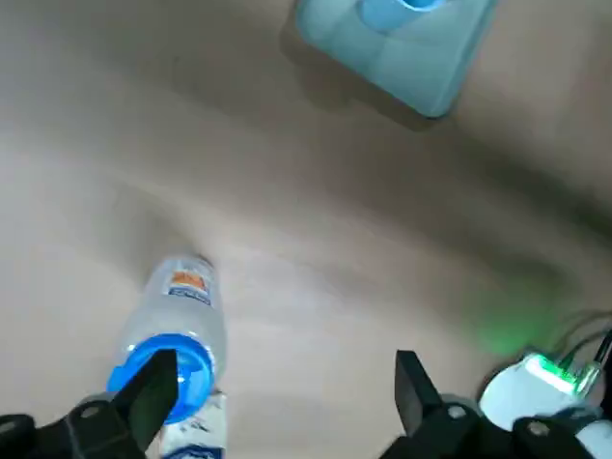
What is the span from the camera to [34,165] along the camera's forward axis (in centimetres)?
43.1

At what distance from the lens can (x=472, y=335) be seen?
62.1 cm

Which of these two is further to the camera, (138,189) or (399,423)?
(399,423)

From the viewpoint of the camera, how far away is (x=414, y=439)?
79 mm

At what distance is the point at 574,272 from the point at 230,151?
629mm

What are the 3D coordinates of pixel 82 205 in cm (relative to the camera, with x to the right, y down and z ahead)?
(-26.8, -2.9, 44.9)

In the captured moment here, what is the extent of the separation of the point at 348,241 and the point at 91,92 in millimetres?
374

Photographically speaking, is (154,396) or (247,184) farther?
(247,184)

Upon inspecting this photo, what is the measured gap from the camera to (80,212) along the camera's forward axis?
449 mm

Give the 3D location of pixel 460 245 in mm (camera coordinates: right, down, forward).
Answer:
(246, 26, 592)

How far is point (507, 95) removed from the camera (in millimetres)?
577

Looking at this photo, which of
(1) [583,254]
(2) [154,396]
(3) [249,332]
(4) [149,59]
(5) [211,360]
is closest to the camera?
(2) [154,396]

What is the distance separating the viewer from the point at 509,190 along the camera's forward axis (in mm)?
601

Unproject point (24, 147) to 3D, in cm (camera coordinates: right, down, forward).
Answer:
(-32.1, -9.4, 42.7)

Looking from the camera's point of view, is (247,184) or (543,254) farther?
(543,254)

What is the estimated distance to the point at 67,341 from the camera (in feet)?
1.52

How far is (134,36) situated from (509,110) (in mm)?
539

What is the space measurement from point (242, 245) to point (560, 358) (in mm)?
619

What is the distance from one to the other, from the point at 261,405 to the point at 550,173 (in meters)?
0.59

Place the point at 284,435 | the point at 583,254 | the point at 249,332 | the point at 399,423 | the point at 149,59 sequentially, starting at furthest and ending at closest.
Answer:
the point at 583,254 > the point at 399,423 > the point at 284,435 > the point at 249,332 > the point at 149,59

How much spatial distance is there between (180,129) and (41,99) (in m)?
0.15

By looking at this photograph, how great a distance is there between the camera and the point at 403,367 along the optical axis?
12.5 cm

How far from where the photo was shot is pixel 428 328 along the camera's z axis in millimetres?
597
